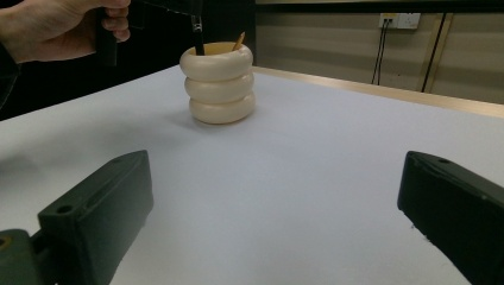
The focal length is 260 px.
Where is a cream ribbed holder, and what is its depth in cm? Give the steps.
Pixel: (219, 80)
Opposite edges: (184, 85), (253, 80)
Size in the image = √((253 - 184)² + (85 - 80)²) = 69 px
Actual size ≈ 9.6 cm
Depth = focal length × actual size / size in the image = 260 × 9.6 / 69 = 36.2 cm
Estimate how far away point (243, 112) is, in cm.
37.2
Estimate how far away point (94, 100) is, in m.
0.50
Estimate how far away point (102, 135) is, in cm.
37.3
